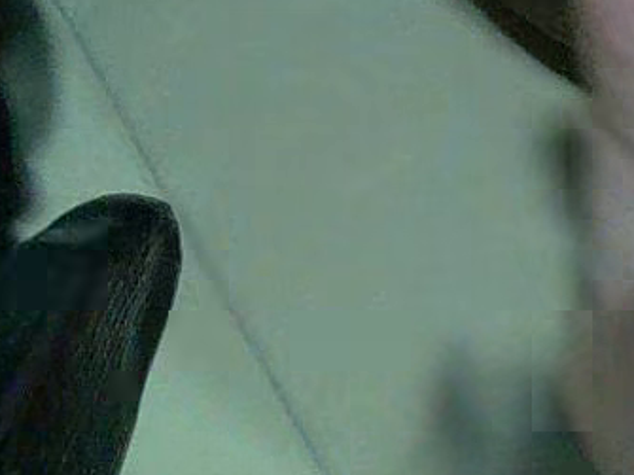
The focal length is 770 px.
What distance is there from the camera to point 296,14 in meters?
0.615

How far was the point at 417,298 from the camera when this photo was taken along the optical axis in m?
0.497

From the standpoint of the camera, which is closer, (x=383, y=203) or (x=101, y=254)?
(x=101, y=254)

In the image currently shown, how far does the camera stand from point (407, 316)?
496 millimetres

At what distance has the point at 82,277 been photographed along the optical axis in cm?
7.6

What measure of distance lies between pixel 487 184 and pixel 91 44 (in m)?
0.398

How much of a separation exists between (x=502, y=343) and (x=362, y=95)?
0.211m

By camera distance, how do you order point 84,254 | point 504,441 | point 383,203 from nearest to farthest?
point 84,254
point 504,441
point 383,203

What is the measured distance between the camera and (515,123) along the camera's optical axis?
507mm

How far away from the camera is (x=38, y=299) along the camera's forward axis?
73mm

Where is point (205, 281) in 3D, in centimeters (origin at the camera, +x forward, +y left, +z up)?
(56.3, 8.0, -3.1)

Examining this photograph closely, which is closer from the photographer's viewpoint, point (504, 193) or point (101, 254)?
point (101, 254)

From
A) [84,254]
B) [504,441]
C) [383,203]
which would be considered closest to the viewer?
[84,254]

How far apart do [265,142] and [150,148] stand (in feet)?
0.341

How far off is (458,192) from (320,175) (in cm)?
10.4

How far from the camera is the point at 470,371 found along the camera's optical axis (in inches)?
18.49

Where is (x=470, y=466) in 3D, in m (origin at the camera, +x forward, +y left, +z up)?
(0.454, -0.089, -0.132)

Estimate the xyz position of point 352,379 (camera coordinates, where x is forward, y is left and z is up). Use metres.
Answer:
(0.497, -0.024, -0.089)

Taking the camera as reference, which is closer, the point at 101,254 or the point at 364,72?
the point at 101,254

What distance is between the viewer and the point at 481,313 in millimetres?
477

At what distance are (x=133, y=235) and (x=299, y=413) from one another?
429mm

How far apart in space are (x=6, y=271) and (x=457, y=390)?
418 millimetres

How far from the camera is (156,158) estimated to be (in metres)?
0.617
